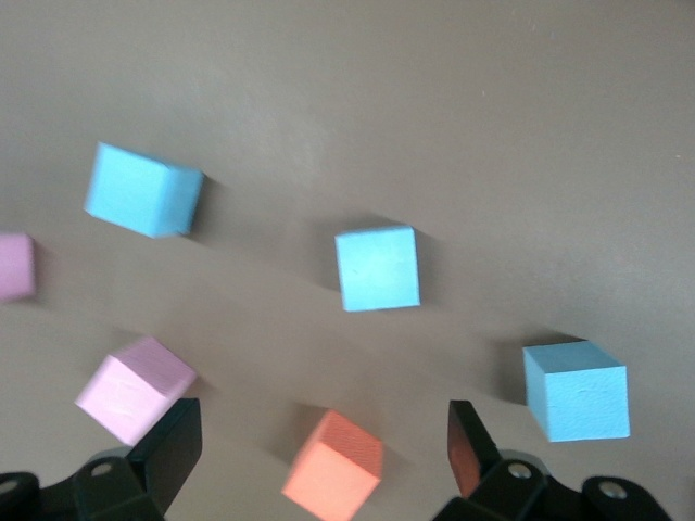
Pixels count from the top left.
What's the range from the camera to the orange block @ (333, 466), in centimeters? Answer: 35.5 centimeters
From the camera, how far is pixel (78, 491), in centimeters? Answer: 9.6 centimeters
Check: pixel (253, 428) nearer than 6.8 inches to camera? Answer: No
